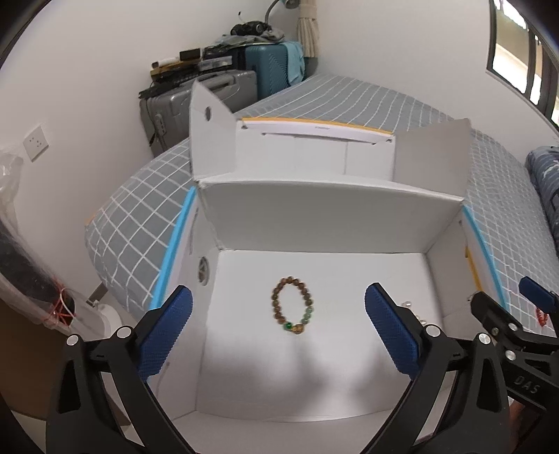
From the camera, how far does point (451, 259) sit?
8.89 inches

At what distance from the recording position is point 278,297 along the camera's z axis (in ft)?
0.84

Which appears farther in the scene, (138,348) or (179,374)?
(179,374)

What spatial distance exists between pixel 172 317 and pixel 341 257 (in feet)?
0.82

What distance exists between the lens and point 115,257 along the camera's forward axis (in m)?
0.29

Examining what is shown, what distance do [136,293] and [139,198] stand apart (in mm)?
198

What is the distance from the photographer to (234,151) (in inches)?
15.63

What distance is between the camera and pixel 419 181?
0.32m

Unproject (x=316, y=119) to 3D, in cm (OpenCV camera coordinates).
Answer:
(12.8, -36.9, 64.7)

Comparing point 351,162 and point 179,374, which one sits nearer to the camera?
point 179,374

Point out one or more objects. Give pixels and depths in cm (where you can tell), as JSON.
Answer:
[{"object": "brown bead bracelet", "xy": [292, 305]}, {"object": "open white cardboard box", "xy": [314, 367], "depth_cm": 20.1}]

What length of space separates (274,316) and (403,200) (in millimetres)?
203

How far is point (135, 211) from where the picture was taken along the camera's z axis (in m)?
0.34

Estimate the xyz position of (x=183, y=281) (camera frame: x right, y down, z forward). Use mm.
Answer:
(-84, 46, 175)

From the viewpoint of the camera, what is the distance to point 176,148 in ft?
1.58

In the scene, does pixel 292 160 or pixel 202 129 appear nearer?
pixel 202 129

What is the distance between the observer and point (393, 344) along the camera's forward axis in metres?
0.07

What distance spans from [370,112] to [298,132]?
1.816 ft
